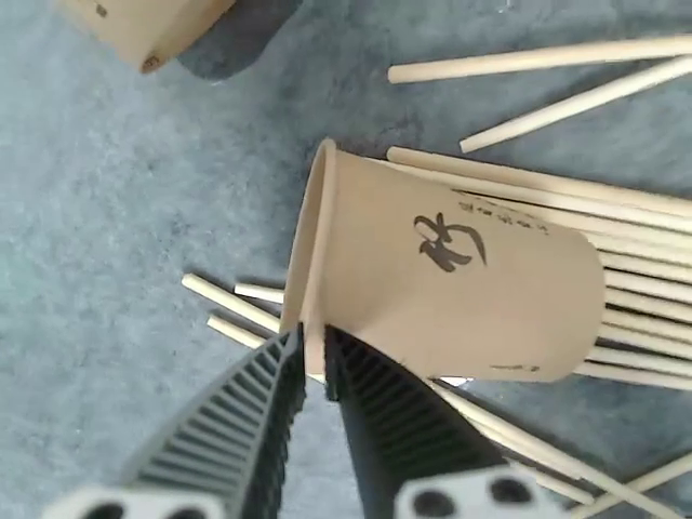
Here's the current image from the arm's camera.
**Question:** Compute the depth of the point at 412,62 in camera coordinates.
**Answer:** 0.170m

**Question:** How far back from the lens is the point at 354,344?
**Answer:** 0.120m

**Question:** Would you say the point at 29,195 sits under 0.3m away from the camera? Answer yes or no.
**Answer:** yes

**Question:** Please compare the point at 676,479 and the point at 250,112 and say which is nearer to the camera.
**Answer:** the point at 250,112

**Question:** Let me know the depth of the point at 389,372.
**Answer:** 0.108m

**Question:** Checking: how far is the point at 104,361 from my camera right now?
**Answer:** 0.218m

